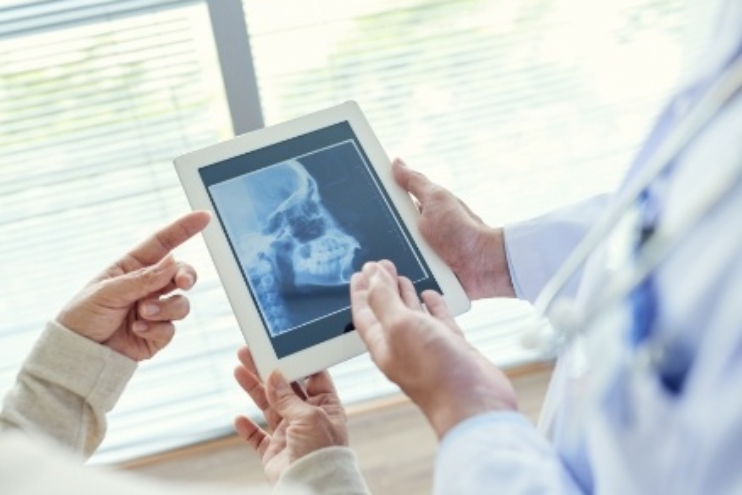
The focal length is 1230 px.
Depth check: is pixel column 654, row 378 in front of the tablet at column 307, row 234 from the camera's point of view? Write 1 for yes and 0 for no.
1

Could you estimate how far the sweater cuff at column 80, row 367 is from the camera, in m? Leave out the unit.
1.193

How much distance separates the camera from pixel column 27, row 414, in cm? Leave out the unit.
117.1

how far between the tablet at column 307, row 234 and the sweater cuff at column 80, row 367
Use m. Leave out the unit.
0.255

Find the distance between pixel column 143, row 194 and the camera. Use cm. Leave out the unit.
160.5

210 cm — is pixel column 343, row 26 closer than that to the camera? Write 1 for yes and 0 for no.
1

